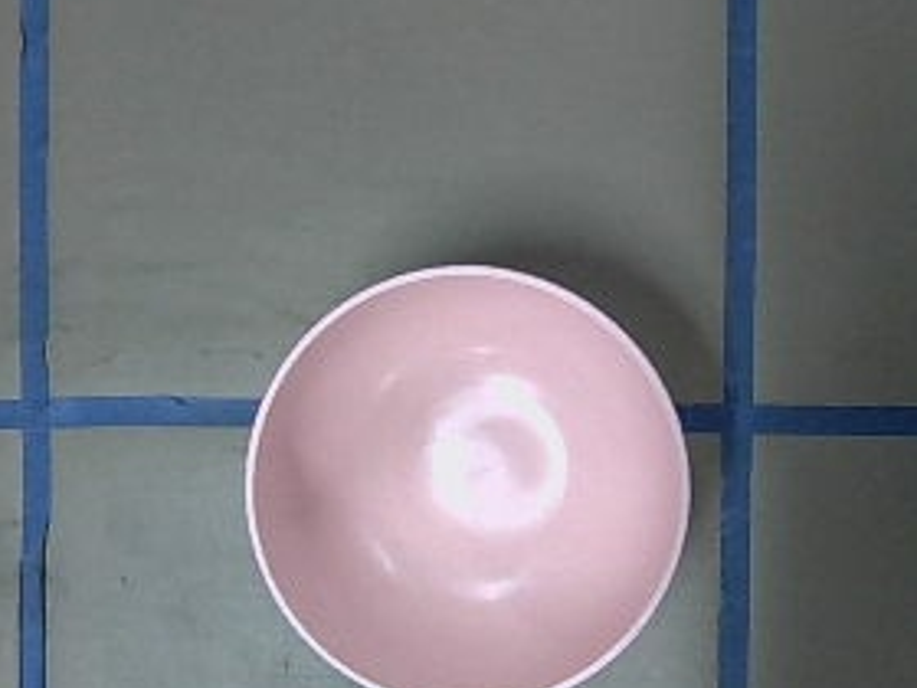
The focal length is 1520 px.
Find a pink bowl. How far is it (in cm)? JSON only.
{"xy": [466, 470], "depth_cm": 50.4}
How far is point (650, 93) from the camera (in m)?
0.505
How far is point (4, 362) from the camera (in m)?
0.525
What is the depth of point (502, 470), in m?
0.503
